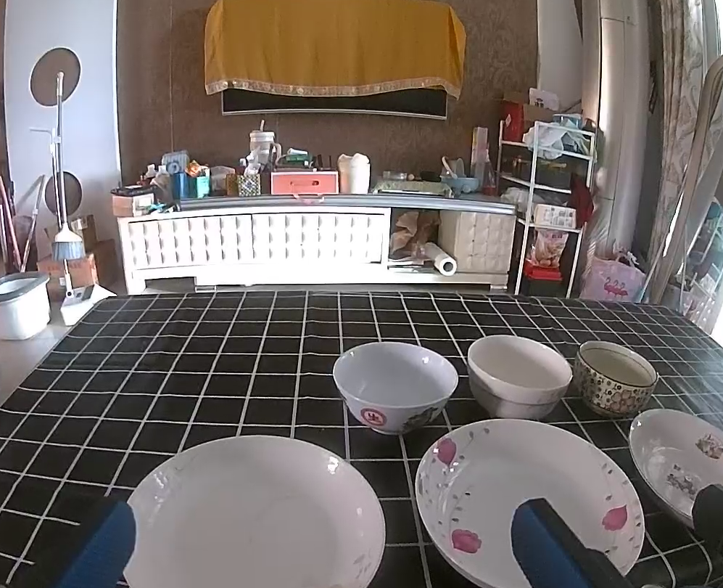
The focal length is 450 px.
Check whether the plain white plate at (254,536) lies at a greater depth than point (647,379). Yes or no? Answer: no
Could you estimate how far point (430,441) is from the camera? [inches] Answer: 14.9
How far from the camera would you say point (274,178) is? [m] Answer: 1.647
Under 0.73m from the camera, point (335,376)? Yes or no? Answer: yes
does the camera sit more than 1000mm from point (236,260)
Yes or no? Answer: yes
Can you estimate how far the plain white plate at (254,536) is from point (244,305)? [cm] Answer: 42.2
